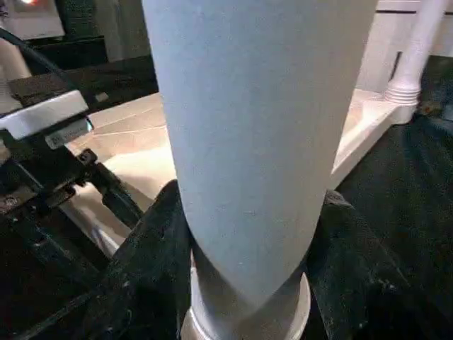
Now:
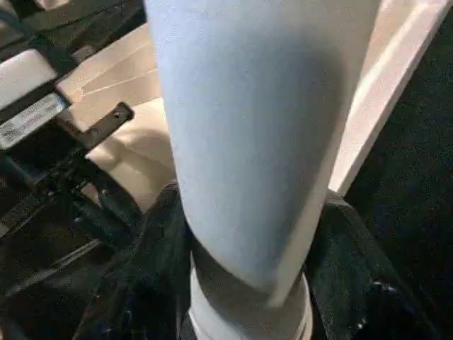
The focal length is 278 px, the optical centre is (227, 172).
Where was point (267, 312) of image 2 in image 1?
on the gripper
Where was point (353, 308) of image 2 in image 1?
on the gripper
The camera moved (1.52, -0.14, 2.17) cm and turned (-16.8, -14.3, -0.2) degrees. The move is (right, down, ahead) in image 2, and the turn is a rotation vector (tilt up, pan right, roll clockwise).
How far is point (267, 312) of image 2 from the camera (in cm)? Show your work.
Same point in image 1: it moves with the camera, so can't triangulate
Estimated depth ≈ 8.5 cm
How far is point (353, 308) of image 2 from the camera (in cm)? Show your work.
Same point in image 1: it moves with the camera, so can't triangulate
Estimated depth ≈ 6.0 cm
